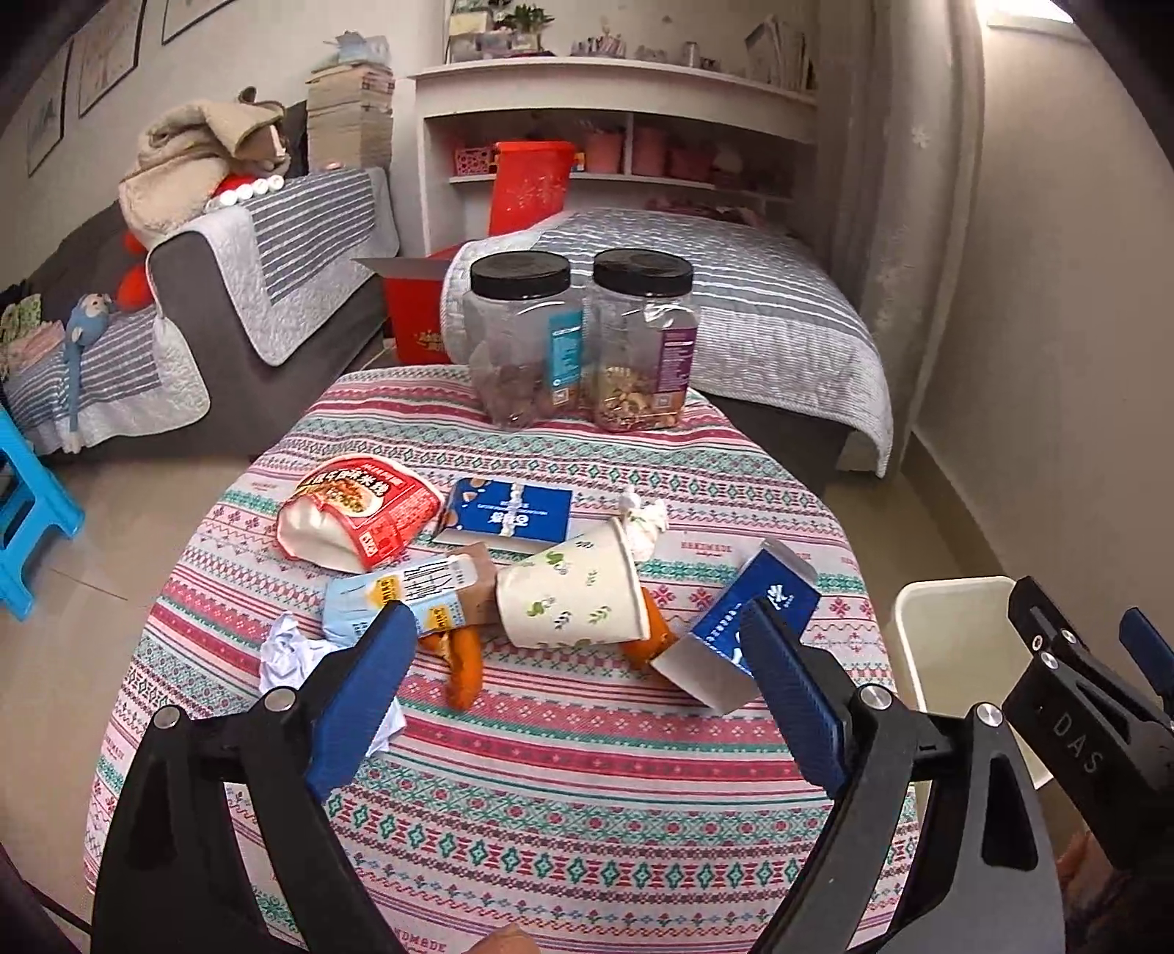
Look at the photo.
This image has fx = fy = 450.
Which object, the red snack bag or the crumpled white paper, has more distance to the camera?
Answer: the red snack bag
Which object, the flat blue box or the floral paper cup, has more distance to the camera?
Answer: the flat blue box
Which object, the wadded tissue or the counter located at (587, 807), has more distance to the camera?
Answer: the wadded tissue
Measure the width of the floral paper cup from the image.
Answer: roughly 3.3 in
